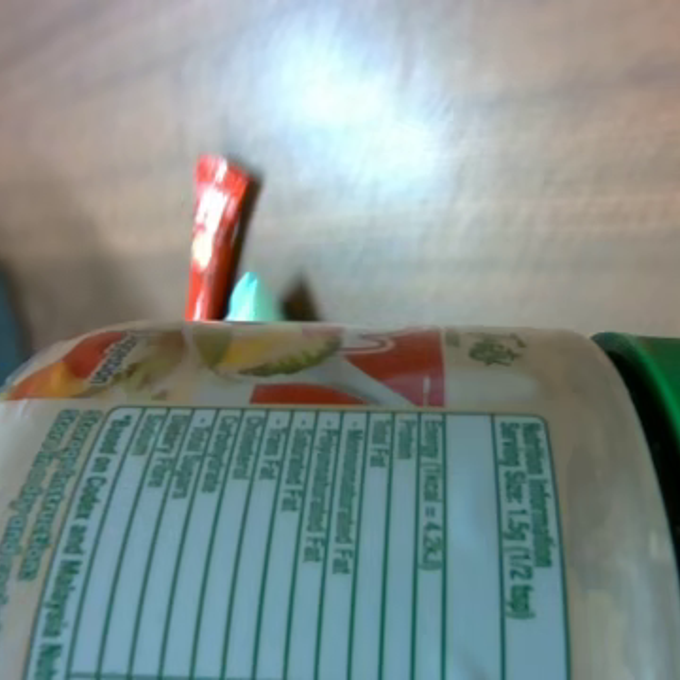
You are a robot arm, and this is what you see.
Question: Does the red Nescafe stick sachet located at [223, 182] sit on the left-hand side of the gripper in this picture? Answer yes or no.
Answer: yes

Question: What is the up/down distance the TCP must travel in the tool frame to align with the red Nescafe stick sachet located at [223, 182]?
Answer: up: 11 mm

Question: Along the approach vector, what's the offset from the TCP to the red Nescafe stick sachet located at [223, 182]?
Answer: approx. 263 mm

